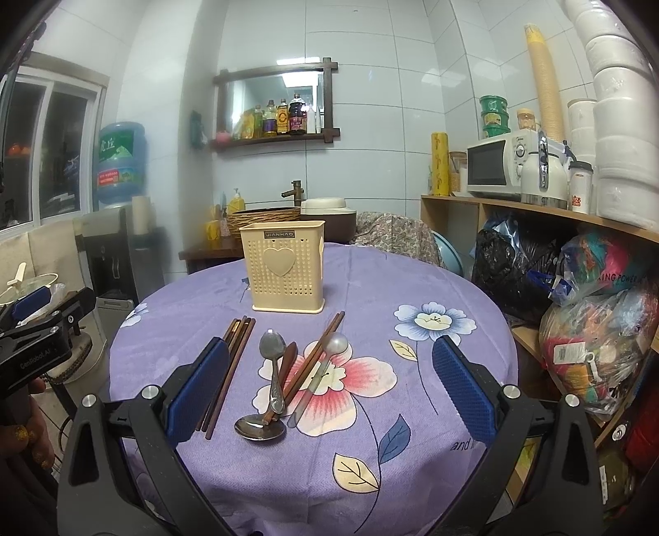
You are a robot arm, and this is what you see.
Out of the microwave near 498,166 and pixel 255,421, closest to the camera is pixel 255,421.
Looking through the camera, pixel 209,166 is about 1.3 metres away.
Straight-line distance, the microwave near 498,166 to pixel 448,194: 0.5 metres.
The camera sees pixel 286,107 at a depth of 1.2 metres.
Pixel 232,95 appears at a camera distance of 1.3 metres.
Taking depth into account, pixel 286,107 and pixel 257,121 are 0.2 metres apart.
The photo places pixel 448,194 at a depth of 1.2 metres.
